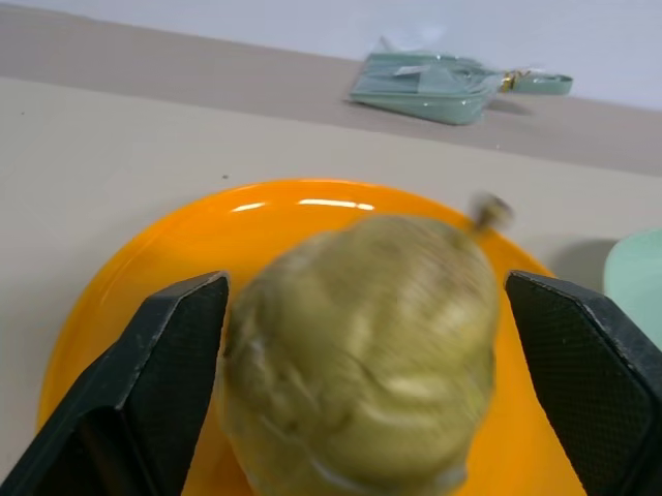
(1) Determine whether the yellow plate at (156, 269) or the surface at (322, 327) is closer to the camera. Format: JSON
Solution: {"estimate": "surface at (322, 327)"}
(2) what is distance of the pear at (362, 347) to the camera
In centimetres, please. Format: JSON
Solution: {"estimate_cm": 7.0}
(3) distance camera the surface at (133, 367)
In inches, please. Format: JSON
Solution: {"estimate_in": 2.4}
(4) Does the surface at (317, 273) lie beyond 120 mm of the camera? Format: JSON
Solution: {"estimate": false}
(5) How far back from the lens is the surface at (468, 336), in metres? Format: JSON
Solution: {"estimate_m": 0.075}
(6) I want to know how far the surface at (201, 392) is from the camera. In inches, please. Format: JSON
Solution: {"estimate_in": 3.2}
